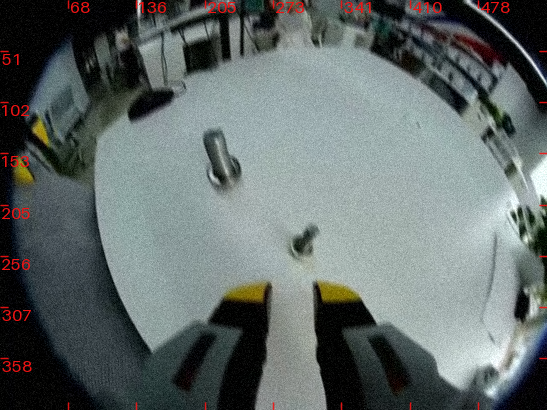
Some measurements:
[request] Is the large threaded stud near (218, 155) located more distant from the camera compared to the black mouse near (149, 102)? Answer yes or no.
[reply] no
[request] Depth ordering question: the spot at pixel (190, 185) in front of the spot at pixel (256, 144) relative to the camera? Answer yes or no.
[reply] yes
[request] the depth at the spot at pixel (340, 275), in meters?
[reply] 0.160 m
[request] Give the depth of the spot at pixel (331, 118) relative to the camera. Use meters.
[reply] 0.264 m
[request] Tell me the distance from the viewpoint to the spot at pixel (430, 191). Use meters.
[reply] 0.218 m
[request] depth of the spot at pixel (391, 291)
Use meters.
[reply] 0.153 m
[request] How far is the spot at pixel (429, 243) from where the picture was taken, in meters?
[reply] 0.179 m
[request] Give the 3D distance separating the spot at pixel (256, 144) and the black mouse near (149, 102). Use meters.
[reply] 0.270 m
